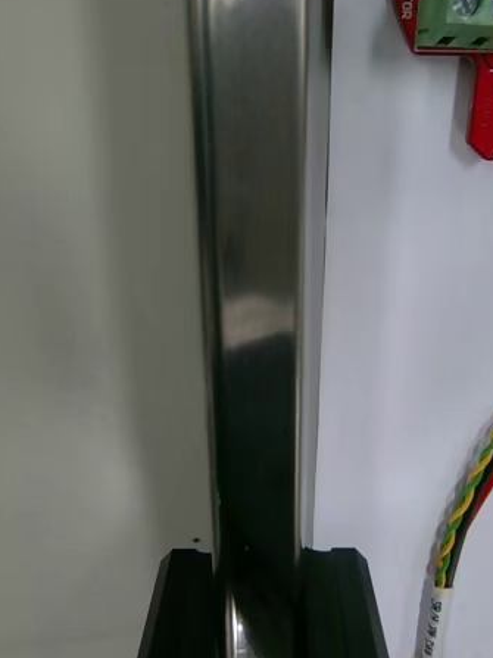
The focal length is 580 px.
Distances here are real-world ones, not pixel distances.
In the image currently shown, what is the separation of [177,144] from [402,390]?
6.8cm

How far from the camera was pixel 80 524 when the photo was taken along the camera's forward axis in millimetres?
122

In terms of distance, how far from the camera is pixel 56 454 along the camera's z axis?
0.115 m

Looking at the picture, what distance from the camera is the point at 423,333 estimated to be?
0.118 metres

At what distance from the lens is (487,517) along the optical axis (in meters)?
0.141

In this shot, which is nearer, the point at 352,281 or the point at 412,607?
the point at 352,281

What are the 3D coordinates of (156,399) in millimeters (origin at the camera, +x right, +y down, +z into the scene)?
(-17, 14, 115)

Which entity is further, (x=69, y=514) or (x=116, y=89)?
(x=69, y=514)

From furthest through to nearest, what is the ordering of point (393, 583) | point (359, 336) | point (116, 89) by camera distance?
point (393, 583), point (359, 336), point (116, 89)

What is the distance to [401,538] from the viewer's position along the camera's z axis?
0.139 m

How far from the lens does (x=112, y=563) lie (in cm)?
12.7

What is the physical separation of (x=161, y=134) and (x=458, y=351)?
0.244 feet

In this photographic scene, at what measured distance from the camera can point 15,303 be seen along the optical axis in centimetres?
10.3

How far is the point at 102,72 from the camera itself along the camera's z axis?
0.295 feet

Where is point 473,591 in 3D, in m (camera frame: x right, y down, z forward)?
(0.058, 0.067, 0.151)

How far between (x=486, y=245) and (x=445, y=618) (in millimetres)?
100

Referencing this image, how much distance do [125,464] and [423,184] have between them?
79 mm

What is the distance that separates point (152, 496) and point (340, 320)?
0.054 metres

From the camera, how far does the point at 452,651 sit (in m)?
0.159

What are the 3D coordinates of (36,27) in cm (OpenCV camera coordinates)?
(-3.2, -4.6, 8.6)

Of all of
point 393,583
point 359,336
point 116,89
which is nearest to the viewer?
point 116,89

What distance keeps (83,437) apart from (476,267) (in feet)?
0.275

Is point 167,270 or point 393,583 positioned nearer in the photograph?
point 167,270
